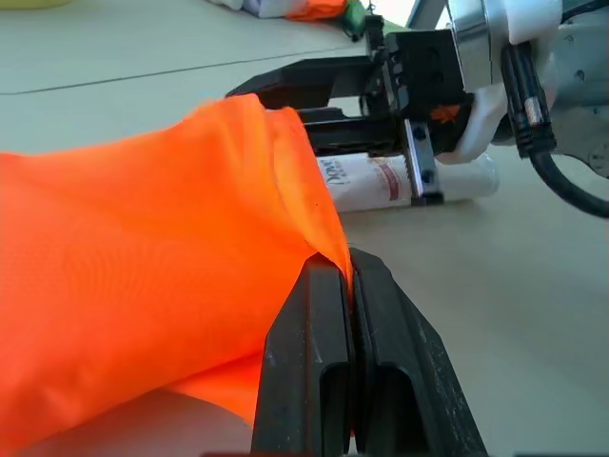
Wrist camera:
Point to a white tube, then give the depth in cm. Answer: column 401, row 182, 24 cm
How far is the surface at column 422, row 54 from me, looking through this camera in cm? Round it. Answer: 16
